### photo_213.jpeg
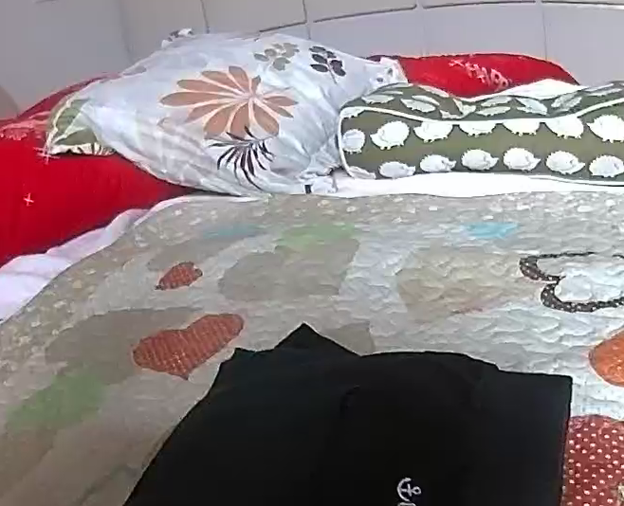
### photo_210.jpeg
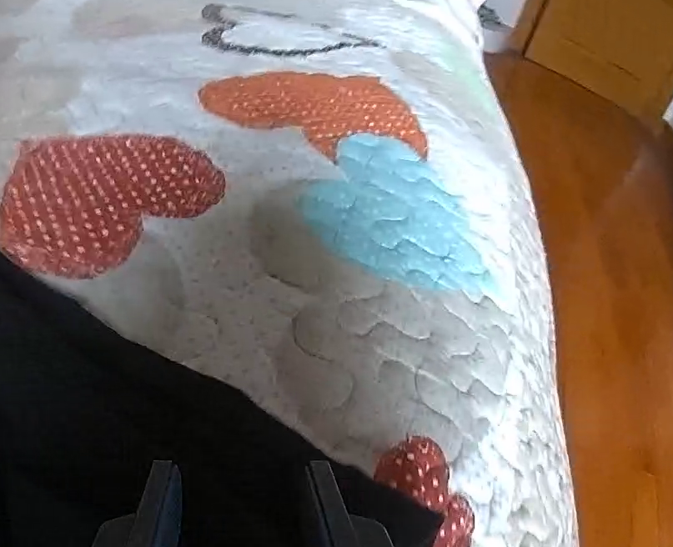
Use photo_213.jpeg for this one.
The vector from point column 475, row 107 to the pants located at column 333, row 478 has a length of six hundred eighteen millimetres.
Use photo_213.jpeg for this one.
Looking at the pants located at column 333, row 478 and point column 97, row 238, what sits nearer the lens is the pants located at column 333, row 478.
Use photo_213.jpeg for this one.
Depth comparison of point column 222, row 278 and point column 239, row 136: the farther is point column 239, row 136.
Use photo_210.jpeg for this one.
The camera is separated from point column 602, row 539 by seven hundred ninety-six millimetres.
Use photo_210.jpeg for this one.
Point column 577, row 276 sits one thousand two hundred eighty-two millimetres from the camera.
